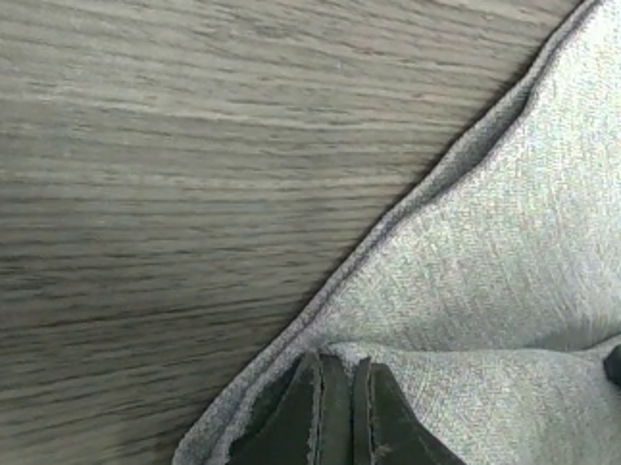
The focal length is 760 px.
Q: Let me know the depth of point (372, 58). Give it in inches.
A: About 5.3 inches
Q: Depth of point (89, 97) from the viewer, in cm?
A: About 10.3 centimetres
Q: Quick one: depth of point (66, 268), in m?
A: About 0.110 metres
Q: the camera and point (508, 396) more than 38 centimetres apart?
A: No
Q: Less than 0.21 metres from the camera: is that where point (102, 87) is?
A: Yes
